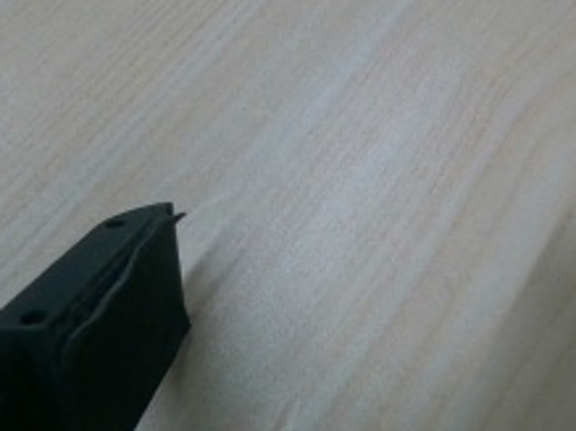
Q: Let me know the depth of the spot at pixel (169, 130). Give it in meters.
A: 0.126 m
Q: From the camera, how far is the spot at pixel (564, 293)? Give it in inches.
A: 4.1 in
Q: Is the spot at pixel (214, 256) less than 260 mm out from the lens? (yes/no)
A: yes
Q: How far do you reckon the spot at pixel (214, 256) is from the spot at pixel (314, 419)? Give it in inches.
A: 1.4 in
